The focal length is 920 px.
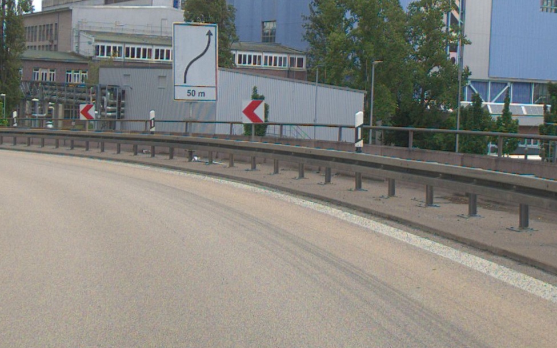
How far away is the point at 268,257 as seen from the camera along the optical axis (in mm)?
9863

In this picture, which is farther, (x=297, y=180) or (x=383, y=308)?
(x=297, y=180)

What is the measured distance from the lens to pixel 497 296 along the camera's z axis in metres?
7.49

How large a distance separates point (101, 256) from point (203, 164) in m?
14.0

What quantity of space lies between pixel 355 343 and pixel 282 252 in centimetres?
394

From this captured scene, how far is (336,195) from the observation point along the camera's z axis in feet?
49.8

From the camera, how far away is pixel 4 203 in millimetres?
16196

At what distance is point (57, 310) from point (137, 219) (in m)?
6.05

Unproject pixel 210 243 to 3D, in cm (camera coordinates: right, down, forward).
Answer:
(-81, 78, 1101)

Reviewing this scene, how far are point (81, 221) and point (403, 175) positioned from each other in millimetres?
4727

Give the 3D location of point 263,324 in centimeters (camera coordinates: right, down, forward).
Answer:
(-11, 106, 689)

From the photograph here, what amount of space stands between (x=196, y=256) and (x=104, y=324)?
312 centimetres

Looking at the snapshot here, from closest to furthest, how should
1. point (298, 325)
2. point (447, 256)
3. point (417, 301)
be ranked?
point (298, 325)
point (417, 301)
point (447, 256)

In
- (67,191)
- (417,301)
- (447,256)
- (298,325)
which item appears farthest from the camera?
(67,191)

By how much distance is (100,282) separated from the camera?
8602 millimetres

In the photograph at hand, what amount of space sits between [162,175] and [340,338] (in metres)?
15.3

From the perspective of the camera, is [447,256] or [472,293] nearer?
[472,293]

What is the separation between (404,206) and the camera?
1342 centimetres

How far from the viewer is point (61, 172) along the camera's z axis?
76.5ft

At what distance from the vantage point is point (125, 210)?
1465cm

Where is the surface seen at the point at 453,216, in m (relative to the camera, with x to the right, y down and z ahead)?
(2.27, 0.53, 12.11)

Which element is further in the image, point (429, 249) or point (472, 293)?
point (429, 249)

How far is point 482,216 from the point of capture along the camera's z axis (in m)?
12.1
